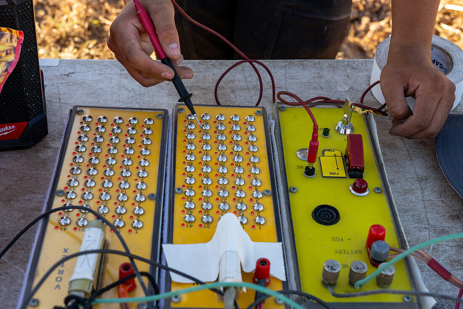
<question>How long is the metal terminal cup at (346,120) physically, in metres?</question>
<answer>approximately 0.047 metres</answer>
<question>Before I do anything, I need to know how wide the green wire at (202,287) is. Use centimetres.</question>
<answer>approximately 0.4 centimetres</answer>
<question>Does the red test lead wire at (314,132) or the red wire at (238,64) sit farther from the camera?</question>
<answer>the red wire</answer>
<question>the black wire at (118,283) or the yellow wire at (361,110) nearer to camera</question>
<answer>the black wire</answer>
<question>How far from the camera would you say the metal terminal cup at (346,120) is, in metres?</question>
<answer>approximately 0.846 metres</answer>
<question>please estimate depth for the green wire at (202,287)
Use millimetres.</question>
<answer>approximately 622 millimetres</answer>
